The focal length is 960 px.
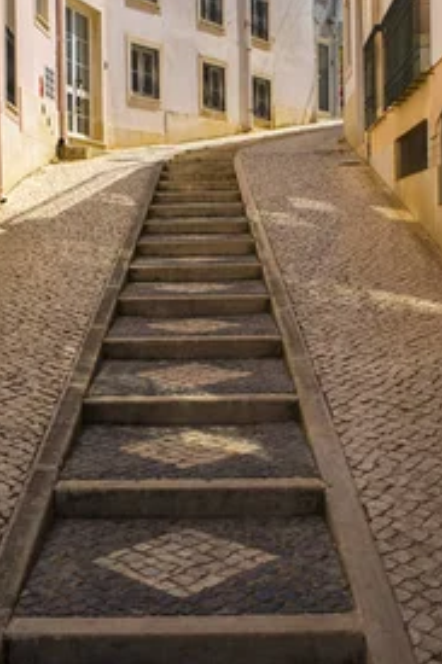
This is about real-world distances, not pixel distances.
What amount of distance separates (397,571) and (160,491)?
1.07 meters

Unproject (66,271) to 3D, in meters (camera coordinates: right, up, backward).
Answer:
(-1.24, 0.49, -7.63)

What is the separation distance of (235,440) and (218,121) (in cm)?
1895

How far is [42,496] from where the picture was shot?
12.9 feet

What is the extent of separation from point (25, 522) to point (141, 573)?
0.54 m

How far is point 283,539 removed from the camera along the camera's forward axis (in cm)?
378

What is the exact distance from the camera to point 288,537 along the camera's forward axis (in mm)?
3803

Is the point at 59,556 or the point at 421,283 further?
the point at 421,283

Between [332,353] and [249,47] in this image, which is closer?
[332,353]

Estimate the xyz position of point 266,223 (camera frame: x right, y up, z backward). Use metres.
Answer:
(0.44, 1.06, -9.26)

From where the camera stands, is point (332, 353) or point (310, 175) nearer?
point (332, 353)

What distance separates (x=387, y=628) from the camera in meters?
3.04

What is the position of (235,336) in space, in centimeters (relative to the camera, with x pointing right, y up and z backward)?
(9, -3, -608)

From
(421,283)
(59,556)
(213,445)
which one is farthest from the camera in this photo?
(421,283)

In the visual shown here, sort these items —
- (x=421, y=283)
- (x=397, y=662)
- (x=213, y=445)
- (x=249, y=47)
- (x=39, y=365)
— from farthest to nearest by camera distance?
(x=249, y=47) > (x=421, y=283) > (x=39, y=365) > (x=213, y=445) > (x=397, y=662)

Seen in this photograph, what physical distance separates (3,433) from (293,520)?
148 centimetres

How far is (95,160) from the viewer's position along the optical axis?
14713 millimetres

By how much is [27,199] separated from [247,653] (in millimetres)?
8685

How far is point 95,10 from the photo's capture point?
17.7 m

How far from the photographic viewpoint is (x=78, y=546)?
147 inches

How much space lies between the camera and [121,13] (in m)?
19.0

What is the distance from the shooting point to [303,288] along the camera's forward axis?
713cm

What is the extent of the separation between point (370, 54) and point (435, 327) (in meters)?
7.59
